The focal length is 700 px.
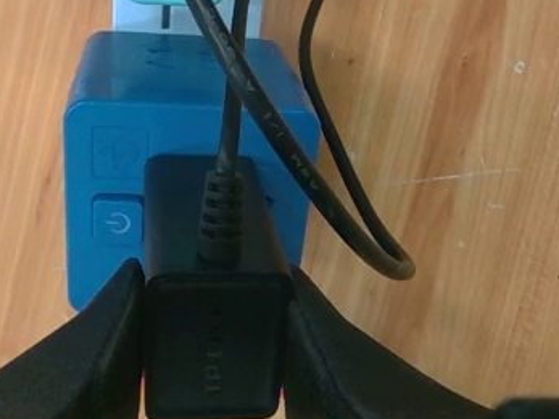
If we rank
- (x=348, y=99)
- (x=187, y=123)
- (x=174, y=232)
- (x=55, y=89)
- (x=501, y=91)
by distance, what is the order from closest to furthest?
1. (x=174, y=232)
2. (x=187, y=123)
3. (x=501, y=91)
4. (x=348, y=99)
5. (x=55, y=89)

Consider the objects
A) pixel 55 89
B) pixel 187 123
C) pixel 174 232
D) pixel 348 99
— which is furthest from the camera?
pixel 55 89

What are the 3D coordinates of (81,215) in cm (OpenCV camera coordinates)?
(-4.6, 0.1, 15.9)

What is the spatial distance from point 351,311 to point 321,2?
0.105 metres

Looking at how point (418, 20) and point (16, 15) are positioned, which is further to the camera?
point (16, 15)

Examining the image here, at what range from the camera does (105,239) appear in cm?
16.1

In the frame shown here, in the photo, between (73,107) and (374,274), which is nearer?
(73,107)

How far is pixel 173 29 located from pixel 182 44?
0.010 m

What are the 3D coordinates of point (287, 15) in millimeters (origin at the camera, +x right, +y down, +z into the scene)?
(2, -69, 246)

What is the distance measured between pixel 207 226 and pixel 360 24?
12.7 centimetres

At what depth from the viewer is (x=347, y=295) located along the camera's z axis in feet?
0.746

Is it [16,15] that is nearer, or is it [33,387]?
[33,387]

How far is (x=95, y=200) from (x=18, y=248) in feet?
0.596

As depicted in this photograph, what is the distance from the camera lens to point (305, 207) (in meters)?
0.166

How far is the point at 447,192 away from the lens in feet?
0.695

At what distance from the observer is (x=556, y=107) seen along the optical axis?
19.6 centimetres

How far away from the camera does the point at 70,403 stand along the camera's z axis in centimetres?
7.3

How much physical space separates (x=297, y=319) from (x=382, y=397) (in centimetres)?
3.2

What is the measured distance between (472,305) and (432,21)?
0.086 m

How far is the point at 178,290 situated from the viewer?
119 mm

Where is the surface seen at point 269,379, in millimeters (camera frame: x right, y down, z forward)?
(-2, 30, 127)

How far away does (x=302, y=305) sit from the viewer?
115 millimetres

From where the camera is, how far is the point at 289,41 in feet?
0.805
